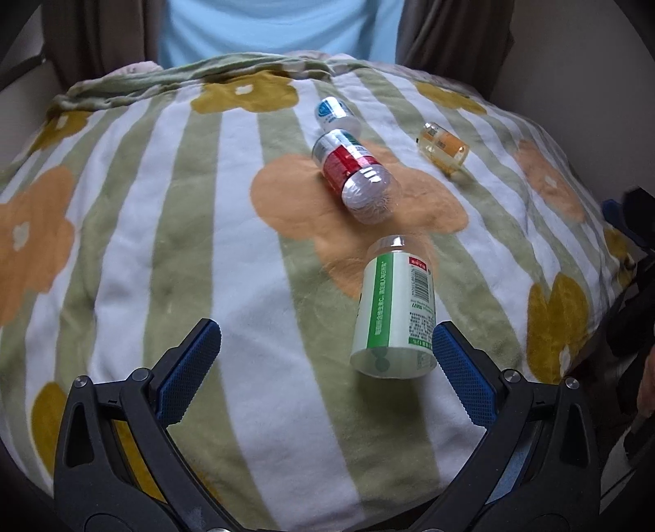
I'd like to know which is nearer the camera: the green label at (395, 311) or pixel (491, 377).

Pixel (491, 377) is the nearer one.

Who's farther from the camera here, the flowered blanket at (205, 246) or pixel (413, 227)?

The farther one is pixel (413, 227).

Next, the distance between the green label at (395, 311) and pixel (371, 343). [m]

I'd say 0.03 m.

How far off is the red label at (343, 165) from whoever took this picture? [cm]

Maybe 27 cm.

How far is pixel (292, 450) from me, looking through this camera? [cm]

14 cm from the camera.

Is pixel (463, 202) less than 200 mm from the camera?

No.

